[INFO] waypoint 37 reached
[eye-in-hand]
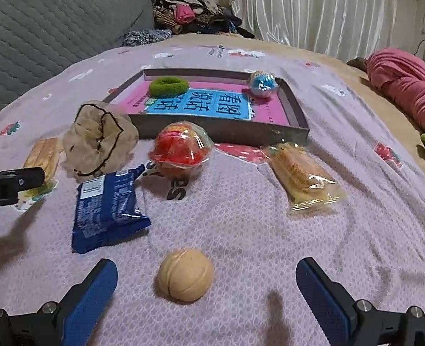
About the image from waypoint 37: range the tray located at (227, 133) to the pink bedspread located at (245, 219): 5.0 inches
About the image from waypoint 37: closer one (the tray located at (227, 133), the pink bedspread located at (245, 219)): the pink bedspread
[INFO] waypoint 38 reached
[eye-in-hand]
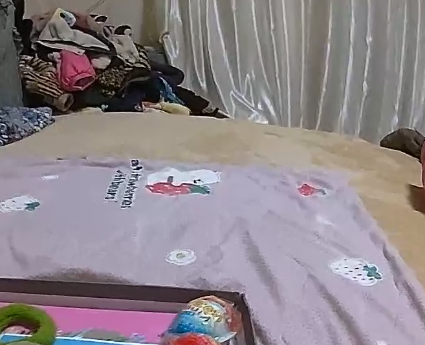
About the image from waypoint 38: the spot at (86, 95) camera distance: 67.1 inches
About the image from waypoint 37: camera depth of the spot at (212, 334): 3.8 inches
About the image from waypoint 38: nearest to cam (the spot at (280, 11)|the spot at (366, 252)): the spot at (366, 252)
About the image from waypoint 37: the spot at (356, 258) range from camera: 5.4 inches
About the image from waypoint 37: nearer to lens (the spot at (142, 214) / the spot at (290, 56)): the spot at (142, 214)
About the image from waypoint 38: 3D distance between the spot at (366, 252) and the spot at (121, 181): 17.6 inches
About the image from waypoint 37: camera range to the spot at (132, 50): 28.6 inches
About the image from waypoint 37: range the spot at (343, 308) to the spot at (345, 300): 0.2 inches
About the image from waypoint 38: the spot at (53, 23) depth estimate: 70.9 inches
